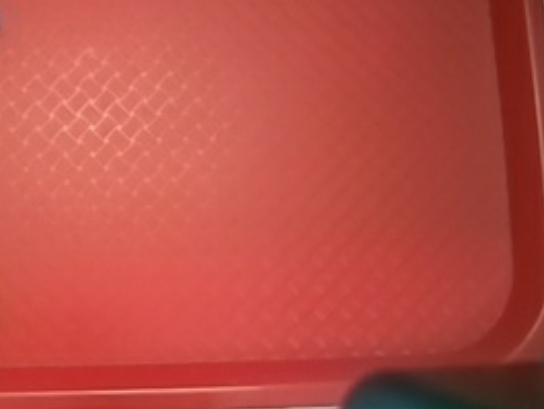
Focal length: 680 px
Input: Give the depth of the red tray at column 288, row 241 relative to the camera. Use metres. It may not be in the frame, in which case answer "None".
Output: roughly 0.313 metres
